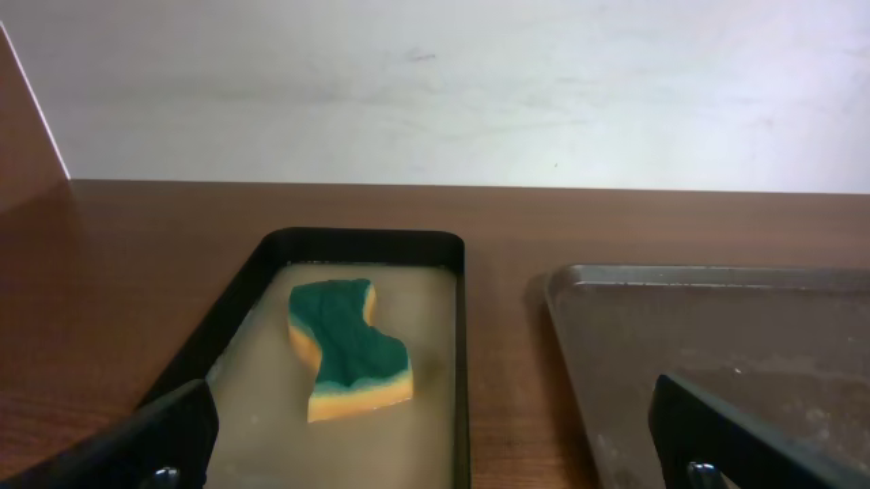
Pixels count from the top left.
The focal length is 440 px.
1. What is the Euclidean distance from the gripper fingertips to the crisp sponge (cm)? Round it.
21
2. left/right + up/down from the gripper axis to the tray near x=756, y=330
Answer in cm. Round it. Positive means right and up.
(26, -15)
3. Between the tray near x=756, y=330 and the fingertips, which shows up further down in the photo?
the fingertips
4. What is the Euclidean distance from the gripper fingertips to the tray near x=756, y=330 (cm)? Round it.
37
